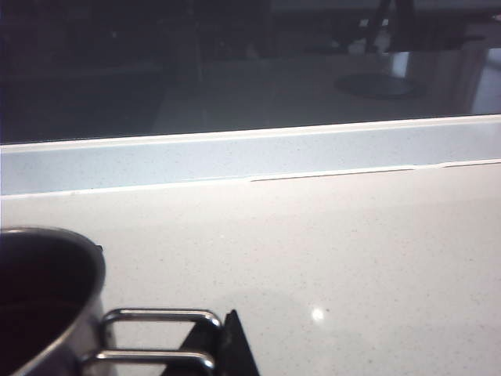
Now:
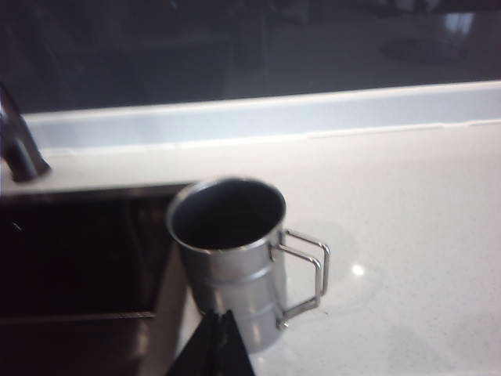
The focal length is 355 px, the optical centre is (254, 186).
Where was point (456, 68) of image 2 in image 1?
[424, 100]
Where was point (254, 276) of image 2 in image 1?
out of view
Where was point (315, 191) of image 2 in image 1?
[256, 258]
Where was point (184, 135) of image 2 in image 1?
[84, 177]
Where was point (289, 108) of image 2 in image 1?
[225, 144]
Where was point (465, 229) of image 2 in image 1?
[467, 319]
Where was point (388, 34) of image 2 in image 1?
[344, 57]
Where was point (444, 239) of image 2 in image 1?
[441, 337]
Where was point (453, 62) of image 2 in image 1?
[420, 93]
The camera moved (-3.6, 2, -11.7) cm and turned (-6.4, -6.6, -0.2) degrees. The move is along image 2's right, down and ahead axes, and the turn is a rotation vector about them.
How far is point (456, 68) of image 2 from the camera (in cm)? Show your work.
Same point in image 1: (424, 100)
Lens distortion: small
With the camera's turn undone = (424, 100) rotated by (6.4, 6.6, 0.2) degrees = (485, 50)
Shift in x = 485 − 456 = 29 px
Pixels from centre = 485 − 254 = 231 px
Depth = (focal length × move right − pixels from centre × move ahead) / shift = (355 × (-3.6) − 231 × (-11.7)) / 29 = (-1278 − (-2702.7)) / 29 = 1424.7 / 29 = 49.1 cm
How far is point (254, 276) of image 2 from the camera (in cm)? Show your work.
Same point in image 1: out of view, so can't triangulate
Depth ≈ 21.3 cm
